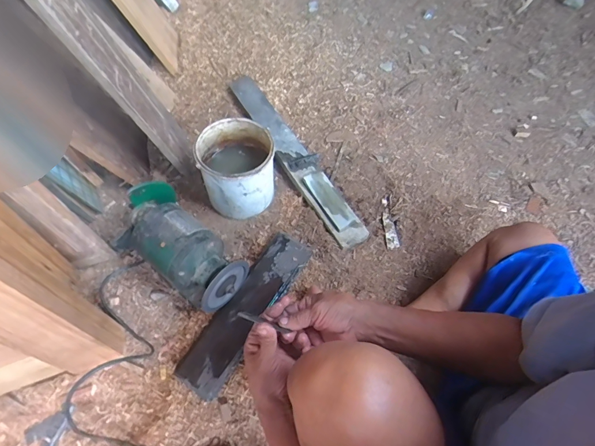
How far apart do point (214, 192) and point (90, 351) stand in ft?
1.34

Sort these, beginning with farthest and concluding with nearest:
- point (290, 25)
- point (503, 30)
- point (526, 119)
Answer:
point (290, 25), point (503, 30), point (526, 119)

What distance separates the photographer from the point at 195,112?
1.12 metres

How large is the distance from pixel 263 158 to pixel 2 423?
0.77m

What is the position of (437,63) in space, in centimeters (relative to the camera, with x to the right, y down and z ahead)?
(46.6, -53.0, 119.2)

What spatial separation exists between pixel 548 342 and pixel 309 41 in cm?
121.7

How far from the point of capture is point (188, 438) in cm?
69.5

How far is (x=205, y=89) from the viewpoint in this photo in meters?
1.16

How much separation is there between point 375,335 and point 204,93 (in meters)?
0.96

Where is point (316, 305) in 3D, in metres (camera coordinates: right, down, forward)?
(0.027, 0.116, 0.501)

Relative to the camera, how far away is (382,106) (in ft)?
3.71

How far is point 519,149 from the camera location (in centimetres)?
98.9

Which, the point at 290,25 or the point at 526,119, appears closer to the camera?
the point at 526,119

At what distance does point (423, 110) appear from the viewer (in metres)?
1.10

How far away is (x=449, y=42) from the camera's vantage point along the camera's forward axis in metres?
1.24

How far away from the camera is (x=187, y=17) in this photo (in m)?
1.29

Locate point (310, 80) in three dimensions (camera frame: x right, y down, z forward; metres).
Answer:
(0.043, -0.472, 1.188)

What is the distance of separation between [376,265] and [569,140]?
658mm

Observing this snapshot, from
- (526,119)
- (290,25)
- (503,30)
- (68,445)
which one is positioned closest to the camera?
(68,445)

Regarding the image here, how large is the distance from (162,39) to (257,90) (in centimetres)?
35.9

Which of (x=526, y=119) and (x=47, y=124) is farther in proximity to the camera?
(x=526, y=119)

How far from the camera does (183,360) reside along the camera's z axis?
2.400 ft

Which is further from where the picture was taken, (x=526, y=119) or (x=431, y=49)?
(x=431, y=49)
